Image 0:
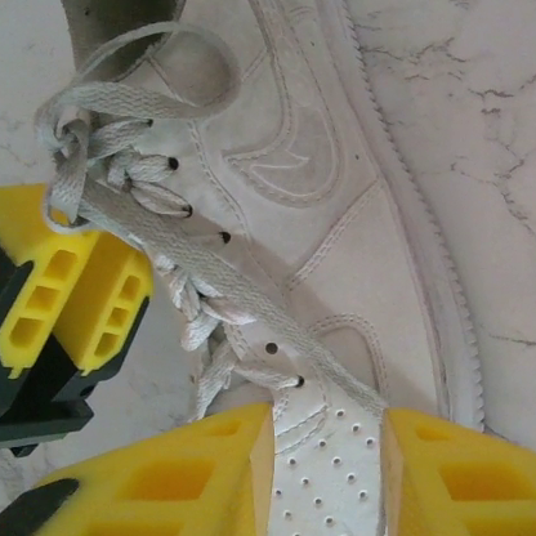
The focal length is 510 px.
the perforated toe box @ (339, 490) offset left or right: Right: 0.3 cm.
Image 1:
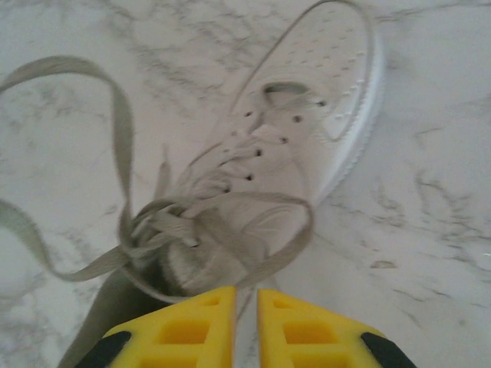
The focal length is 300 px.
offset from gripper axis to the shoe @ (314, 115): Right: 3.3 cm; up: 4.1 cm.
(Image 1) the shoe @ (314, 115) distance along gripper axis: 8.2 cm.
